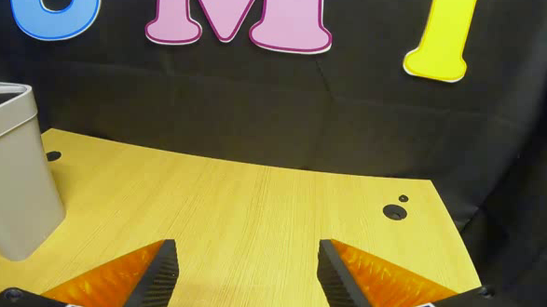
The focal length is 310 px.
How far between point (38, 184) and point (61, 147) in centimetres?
32.6

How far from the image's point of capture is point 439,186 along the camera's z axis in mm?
696

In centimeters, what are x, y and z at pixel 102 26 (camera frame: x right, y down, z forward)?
(-34.6, -29.1, 48.3)

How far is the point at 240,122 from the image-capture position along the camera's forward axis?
0.619 metres

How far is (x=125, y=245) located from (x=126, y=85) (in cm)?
38.3

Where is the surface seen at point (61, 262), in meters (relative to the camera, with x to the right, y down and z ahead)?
(-0.340, 0.223, 0.373)

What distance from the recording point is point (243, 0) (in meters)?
0.448

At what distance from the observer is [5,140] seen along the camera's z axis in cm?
29.6

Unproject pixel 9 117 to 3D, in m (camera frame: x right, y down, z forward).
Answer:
(-0.373, -0.046, 0.297)

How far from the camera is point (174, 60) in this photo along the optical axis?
53.1 centimetres

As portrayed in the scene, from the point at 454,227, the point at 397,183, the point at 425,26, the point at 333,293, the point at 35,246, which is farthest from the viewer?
the point at 397,183

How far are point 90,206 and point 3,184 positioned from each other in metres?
0.210

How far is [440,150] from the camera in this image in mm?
627

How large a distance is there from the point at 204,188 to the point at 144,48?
0.350 metres

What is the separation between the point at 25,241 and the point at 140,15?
20.71 inches

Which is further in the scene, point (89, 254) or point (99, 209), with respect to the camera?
point (99, 209)

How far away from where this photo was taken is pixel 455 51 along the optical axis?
0.481m

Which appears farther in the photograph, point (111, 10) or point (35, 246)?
point (111, 10)

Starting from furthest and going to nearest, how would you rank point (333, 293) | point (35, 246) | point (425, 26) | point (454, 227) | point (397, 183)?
point (397, 183) > point (454, 227) > point (425, 26) > point (35, 246) > point (333, 293)

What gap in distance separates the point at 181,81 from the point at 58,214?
391 mm

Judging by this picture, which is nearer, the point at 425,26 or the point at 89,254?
the point at 89,254

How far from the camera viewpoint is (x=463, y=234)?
757mm

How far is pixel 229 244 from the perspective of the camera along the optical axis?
48.8cm
